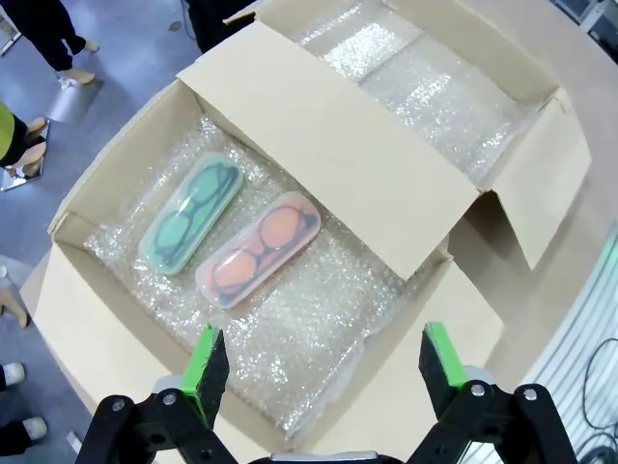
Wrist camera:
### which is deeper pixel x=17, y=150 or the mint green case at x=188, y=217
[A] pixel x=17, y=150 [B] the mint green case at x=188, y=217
[A]

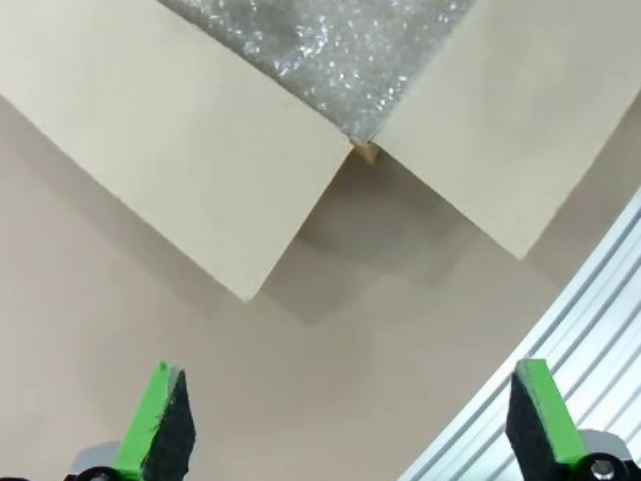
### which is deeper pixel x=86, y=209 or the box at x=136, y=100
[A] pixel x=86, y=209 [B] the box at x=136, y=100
[A]

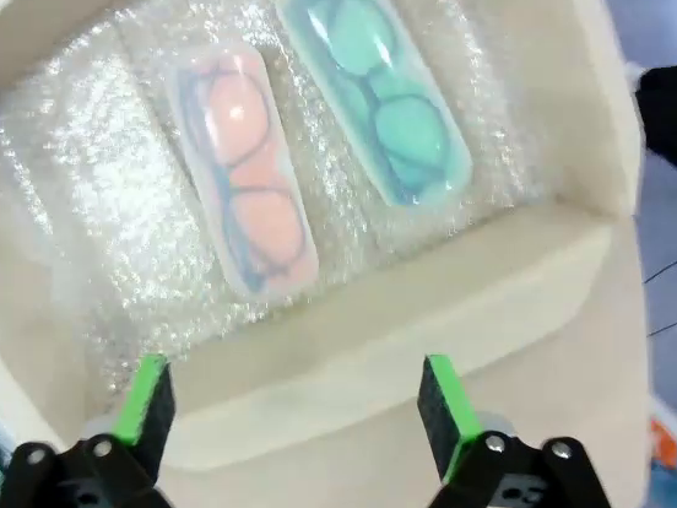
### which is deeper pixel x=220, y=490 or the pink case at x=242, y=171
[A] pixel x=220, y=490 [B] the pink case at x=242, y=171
[A]

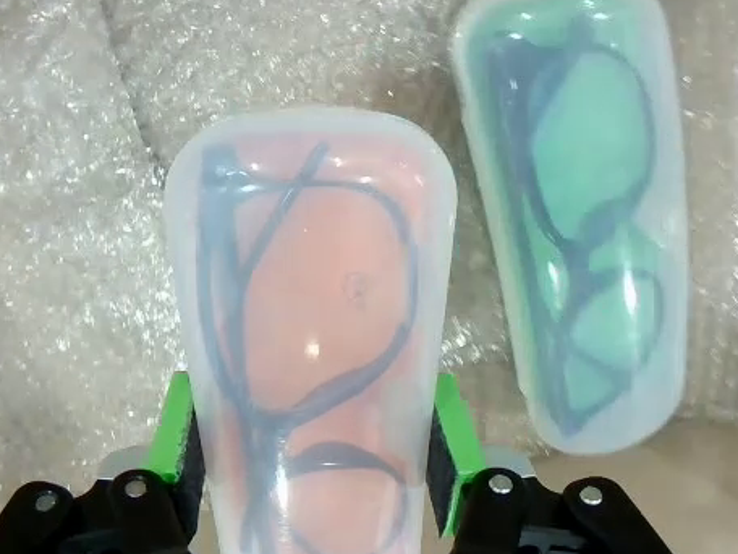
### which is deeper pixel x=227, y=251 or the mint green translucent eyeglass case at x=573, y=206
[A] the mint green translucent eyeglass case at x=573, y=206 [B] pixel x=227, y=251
[A]

